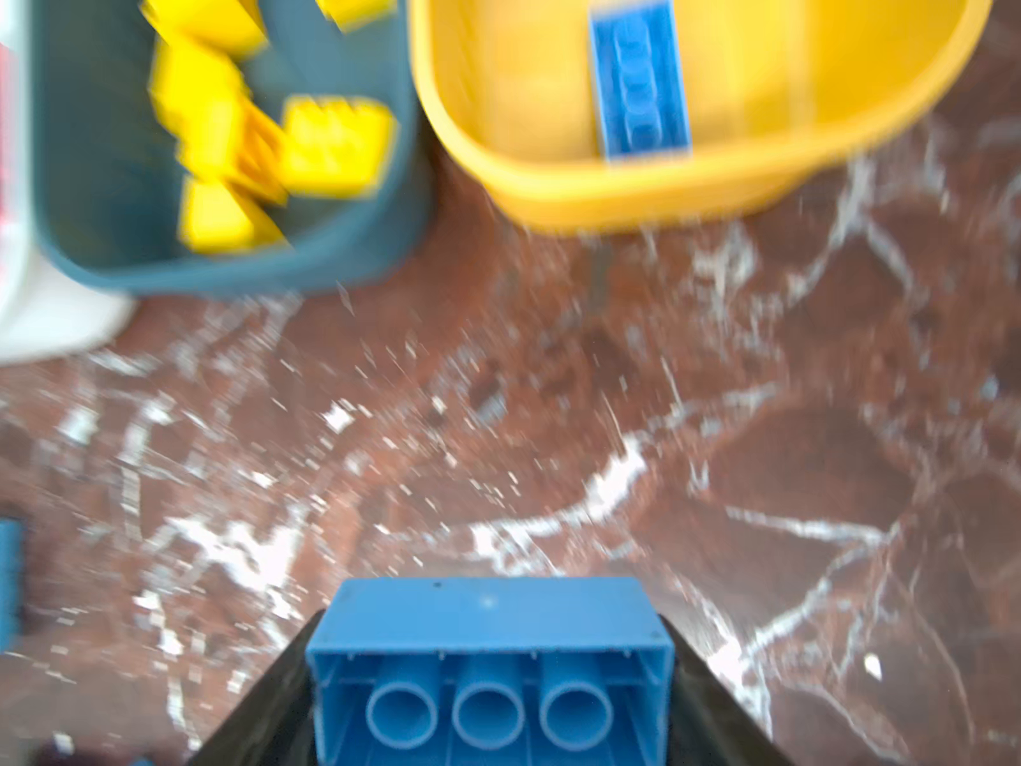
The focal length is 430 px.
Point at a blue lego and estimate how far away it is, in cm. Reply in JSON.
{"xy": [637, 65], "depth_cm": 17.1}
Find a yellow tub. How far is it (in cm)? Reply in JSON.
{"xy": [807, 78], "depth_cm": 17.5}
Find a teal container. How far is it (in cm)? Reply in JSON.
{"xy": [110, 173], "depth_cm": 19.8}
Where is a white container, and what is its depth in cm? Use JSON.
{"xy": [33, 315], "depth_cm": 18.9}
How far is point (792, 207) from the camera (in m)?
0.181
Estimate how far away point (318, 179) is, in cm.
20.1
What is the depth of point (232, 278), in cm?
15.7
